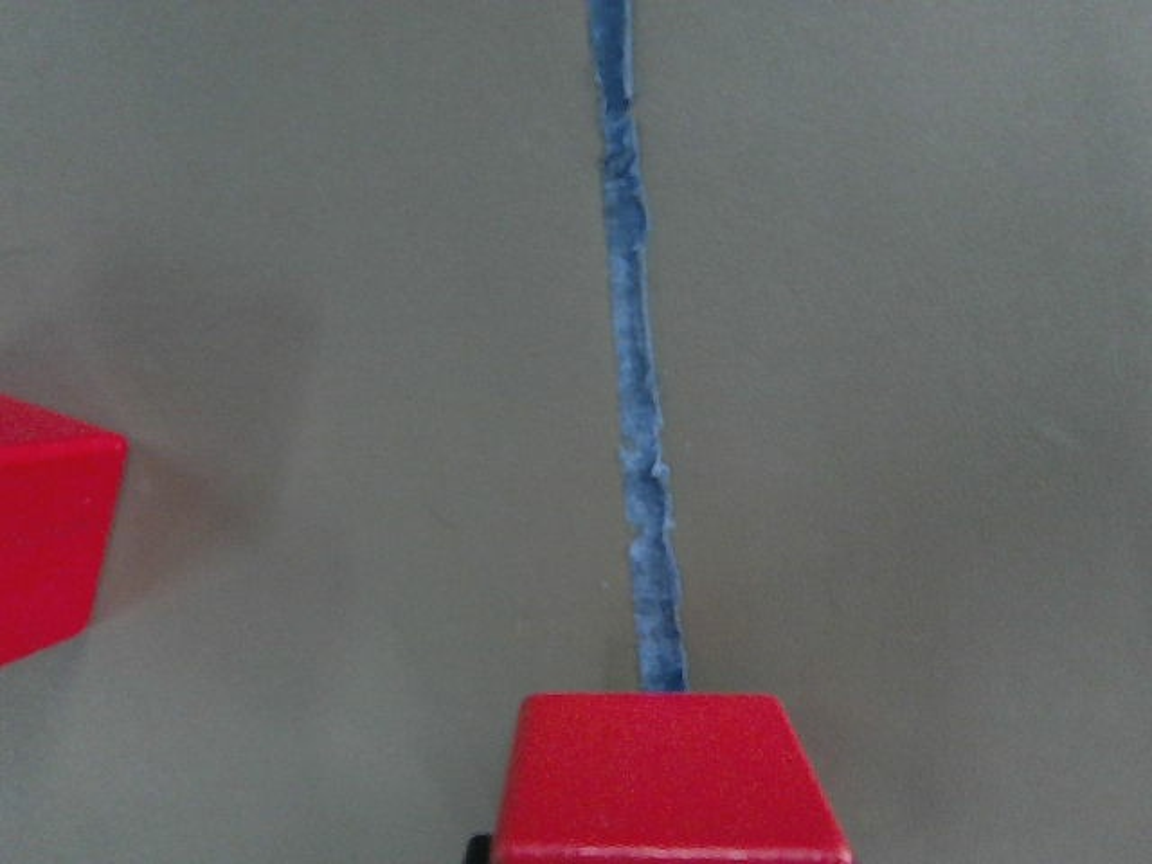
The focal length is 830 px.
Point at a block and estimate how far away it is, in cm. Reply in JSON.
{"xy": [62, 467], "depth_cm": 17.2}
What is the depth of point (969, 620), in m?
0.16
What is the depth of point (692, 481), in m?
0.17
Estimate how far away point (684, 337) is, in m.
0.17
